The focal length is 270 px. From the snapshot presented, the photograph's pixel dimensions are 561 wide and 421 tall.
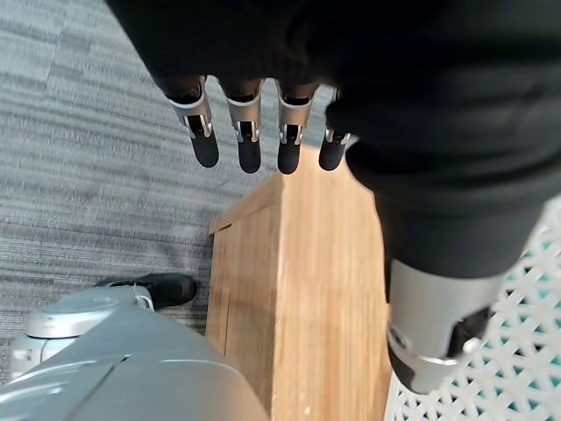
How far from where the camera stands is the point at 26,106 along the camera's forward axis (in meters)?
0.51

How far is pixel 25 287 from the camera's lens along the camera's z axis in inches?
19.10

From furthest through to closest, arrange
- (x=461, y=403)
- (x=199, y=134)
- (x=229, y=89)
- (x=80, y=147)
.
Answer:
(x=80, y=147) → (x=461, y=403) → (x=199, y=134) → (x=229, y=89)

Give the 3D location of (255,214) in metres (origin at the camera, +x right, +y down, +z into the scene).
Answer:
(-0.039, -0.014, 0.336)

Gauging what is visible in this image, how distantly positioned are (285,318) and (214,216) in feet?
1.35

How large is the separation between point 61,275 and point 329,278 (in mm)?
525

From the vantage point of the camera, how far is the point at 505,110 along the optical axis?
1.78 inches

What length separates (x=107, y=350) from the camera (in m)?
0.15

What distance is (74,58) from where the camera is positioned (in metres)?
0.54

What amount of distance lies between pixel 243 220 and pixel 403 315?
336 mm

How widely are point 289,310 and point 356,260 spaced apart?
8.2 centimetres

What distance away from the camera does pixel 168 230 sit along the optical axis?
0.57m

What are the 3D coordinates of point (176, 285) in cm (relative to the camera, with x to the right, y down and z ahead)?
(-23.0, 12.5, 56.4)

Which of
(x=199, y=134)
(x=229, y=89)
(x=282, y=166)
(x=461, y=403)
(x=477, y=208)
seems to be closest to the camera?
(x=477, y=208)

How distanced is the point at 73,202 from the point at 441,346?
642mm

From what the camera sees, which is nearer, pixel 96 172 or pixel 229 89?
pixel 229 89

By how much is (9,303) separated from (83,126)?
35.0 cm

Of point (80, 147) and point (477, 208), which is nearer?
point (477, 208)

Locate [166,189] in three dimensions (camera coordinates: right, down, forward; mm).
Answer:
(-258, -78, 579)

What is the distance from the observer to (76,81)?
0.54 meters

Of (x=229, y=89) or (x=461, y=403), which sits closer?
(x=229, y=89)

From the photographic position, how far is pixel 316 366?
252 millimetres

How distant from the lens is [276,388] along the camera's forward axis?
0.24 meters
